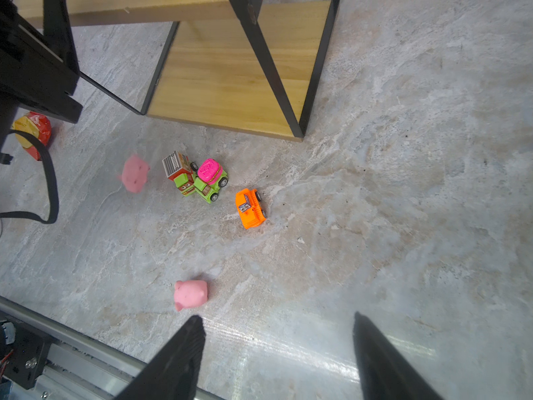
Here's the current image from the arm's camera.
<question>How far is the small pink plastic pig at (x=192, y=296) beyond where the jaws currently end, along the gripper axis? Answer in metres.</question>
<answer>0.131 metres forward.</answer>
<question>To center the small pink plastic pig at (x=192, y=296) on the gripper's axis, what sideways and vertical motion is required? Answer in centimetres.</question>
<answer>Move the gripper 10.1 centimetres to the left and 13.1 centimetres down.</answer>
